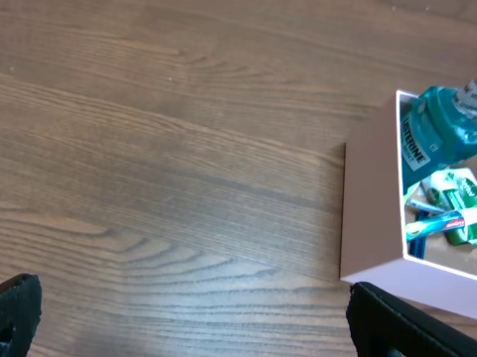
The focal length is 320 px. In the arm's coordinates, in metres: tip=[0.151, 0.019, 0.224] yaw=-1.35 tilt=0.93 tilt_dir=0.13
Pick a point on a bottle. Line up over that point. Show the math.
Bottle: pixel (442, 130)
Spot straight below the gripper: (158, 325)
Error right in the image ≈ 0.245 m
Error up in the image ≈ 0.162 m
Image right, in the arm's axes = (cos(yaw), sin(yaw)) = (cos(-1.35), sin(-1.35)) = (0.219, -0.976)
Image up, in the arm's axes = (-sin(yaw), cos(yaw)) = (0.976, 0.219)
Move = error right × image right + error up × image up = 0.245 × (0.219, -0.976) + 0.162 × (0.976, 0.219) = (0.212, -0.204) m
Target = tip + move = (0.151, 0.019) + (0.212, -0.204) = (0.363, -0.185) m
Length of the move = √(0.212² + (-0.204)²) = 0.294 m
Lined up before the move (within 0.02 m)? 0.294 ≥ 0.02, so no
